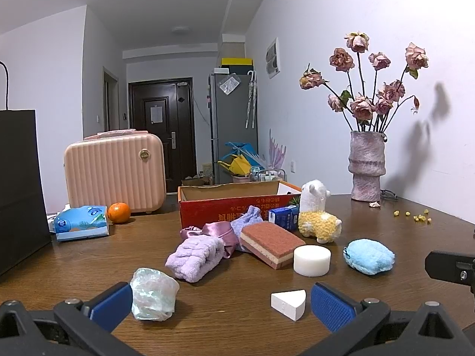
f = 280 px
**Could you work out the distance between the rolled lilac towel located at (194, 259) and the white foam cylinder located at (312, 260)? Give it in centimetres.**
Straight line: 18 centimetres.

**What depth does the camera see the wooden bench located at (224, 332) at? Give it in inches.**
12 inches.

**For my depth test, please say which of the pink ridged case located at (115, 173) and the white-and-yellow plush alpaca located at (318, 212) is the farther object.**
The pink ridged case is the farther one.

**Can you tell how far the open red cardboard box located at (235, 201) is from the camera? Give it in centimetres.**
Roughly 65 centimetres from the viewpoint.

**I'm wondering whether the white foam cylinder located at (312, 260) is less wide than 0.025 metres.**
No

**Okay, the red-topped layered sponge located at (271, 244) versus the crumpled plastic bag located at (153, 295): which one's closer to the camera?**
It's the crumpled plastic bag.

